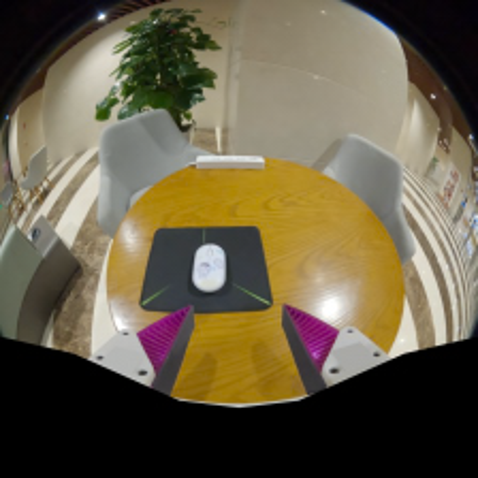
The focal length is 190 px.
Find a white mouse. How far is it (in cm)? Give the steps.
Location: (210, 259)
Edges: (193, 267), (225, 267)
Apparent size = 225 − 193 = 32 px
Real size ≈ 5.9 cm
Depth = focal length × real size ÷ apparent size = 190 × 5.9 ÷ 32 = 35.0 cm
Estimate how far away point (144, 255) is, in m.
0.369
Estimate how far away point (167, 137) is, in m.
0.983
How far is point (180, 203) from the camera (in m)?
0.483
